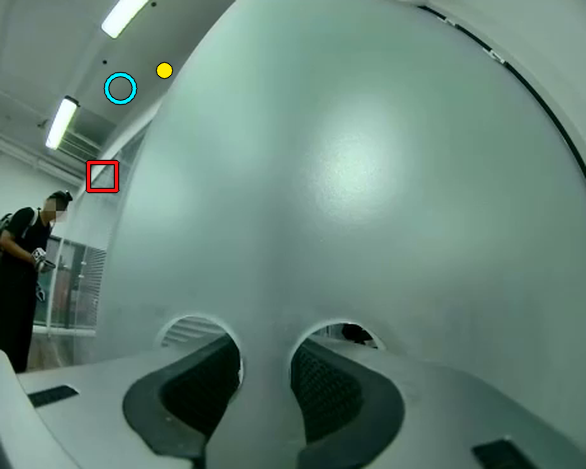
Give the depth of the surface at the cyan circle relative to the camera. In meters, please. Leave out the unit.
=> 1.60
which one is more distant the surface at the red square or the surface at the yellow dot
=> surface at the yellow dot
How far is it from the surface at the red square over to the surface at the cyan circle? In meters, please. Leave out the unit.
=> 1.46
